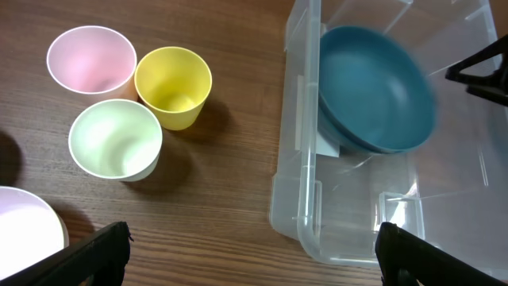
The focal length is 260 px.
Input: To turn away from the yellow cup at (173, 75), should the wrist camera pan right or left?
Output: Right.
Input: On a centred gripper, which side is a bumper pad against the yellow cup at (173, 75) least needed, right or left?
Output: Right.
